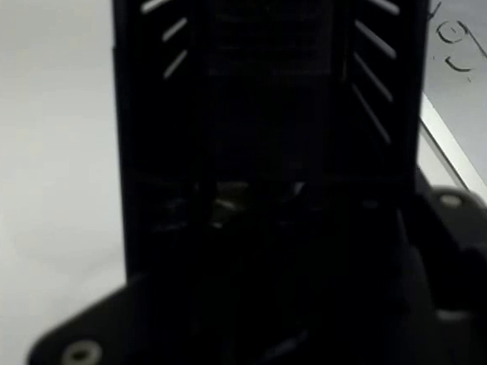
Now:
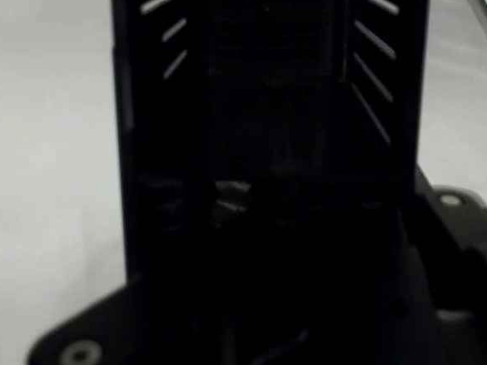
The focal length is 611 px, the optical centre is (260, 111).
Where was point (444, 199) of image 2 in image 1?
on the gripper
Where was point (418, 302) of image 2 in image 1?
on the gripper
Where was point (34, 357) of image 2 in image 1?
on the gripper
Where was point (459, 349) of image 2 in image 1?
on the gripper
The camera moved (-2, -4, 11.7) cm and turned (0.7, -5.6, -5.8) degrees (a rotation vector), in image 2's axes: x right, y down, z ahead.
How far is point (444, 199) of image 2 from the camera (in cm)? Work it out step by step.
In image 1: it moves with the camera, so can't triangulate
Depth ~ 12.9 cm
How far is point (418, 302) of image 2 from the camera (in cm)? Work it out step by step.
In image 1: it moves with the camera, so can't triangulate
Depth ~ 9.0 cm
